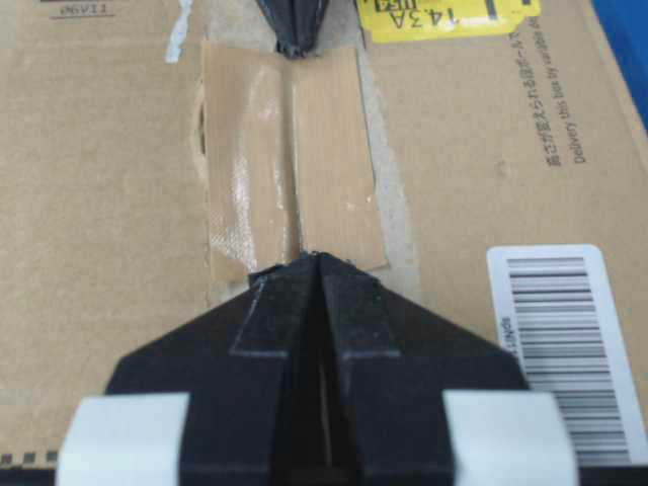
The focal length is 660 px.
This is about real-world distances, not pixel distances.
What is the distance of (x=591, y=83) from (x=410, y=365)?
0.486ft

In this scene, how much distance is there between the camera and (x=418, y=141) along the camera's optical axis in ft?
0.627

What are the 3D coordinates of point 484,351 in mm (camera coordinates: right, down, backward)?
(24, 15, -97)

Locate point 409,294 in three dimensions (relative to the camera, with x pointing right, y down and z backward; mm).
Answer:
(23, 11, -169)

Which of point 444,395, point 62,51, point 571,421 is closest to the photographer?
point 444,395

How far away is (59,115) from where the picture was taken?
203 millimetres

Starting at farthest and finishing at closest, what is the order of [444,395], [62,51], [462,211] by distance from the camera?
1. [62,51]
2. [462,211]
3. [444,395]

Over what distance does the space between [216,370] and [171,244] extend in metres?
0.092

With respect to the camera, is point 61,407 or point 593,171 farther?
point 593,171

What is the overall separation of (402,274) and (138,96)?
0.101 metres

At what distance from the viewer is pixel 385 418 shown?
8.3cm

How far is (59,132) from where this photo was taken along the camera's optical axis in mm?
200

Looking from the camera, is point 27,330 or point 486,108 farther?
point 486,108

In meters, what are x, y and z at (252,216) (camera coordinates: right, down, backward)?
(-0.018, -0.010, -0.181)

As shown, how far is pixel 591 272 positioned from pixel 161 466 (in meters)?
0.133

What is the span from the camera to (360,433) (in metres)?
0.079

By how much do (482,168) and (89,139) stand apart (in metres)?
0.117

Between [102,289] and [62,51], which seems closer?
[102,289]

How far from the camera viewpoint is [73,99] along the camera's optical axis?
0.673 ft

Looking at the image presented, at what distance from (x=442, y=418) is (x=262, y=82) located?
0.141m

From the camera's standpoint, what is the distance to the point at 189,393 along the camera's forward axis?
8.7 centimetres

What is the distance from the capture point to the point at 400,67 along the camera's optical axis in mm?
202

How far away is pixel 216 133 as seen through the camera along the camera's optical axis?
0.192 meters
